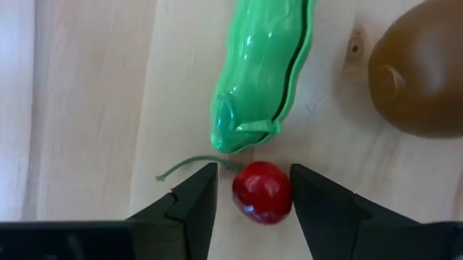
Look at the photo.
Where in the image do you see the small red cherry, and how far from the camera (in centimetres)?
(262, 191), 9.6cm
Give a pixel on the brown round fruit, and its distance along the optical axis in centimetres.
(423, 68), 7.1cm
